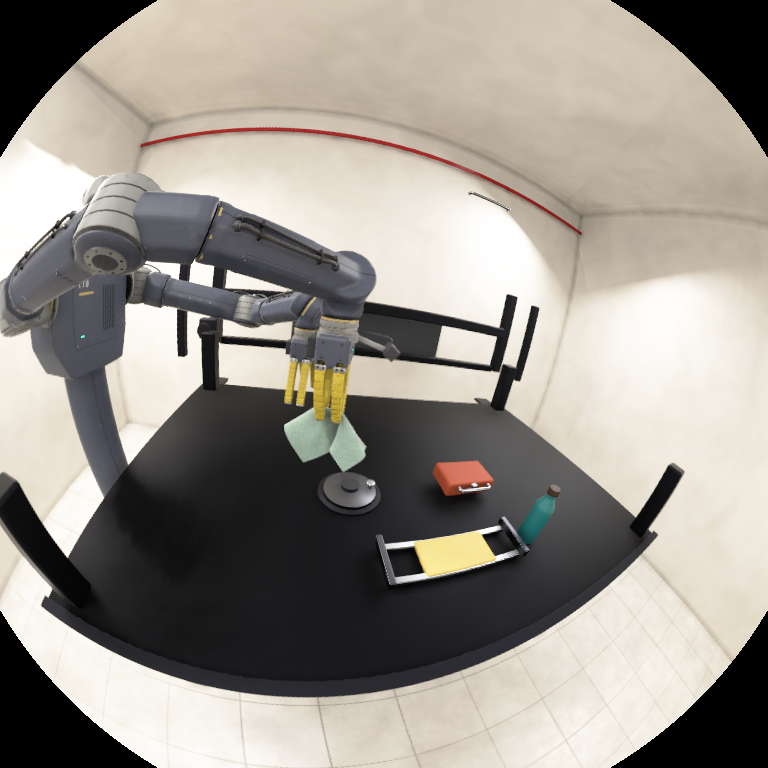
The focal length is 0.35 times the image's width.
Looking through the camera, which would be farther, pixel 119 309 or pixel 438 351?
pixel 438 351

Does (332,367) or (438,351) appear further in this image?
(438,351)

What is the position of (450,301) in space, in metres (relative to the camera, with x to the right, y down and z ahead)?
(0.522, -0.648, 2.000)

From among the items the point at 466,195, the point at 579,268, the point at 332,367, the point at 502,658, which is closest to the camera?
the point at 332,367

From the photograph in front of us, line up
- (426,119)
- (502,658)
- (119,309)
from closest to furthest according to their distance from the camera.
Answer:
(119,309) → (502,658) → (426,119)

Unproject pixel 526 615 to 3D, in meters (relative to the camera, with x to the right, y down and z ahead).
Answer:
(0.296, 0.480, 0.353)

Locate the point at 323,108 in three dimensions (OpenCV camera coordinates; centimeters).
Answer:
(-44.0, -200.3, 117.7)

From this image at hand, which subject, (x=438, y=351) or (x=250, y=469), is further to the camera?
(x=438, y=351)

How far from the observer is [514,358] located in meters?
2.332

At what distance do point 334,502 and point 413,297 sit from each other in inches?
65.02

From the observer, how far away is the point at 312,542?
0.502m

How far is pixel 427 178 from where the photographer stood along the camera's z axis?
1.598 m

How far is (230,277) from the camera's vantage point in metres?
1.573

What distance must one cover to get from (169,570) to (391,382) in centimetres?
192.4

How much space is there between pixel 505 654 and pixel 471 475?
102.7 cm

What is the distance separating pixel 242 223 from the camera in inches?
8.80

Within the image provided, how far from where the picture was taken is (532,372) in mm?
2448

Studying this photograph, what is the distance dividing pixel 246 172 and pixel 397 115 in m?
1.155

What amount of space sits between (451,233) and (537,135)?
3.486ft

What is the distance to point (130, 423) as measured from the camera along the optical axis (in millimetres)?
1693

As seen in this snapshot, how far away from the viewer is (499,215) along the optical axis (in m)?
1.807

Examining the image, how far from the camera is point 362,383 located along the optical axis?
208.6 centimetres

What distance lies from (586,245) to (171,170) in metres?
3.779
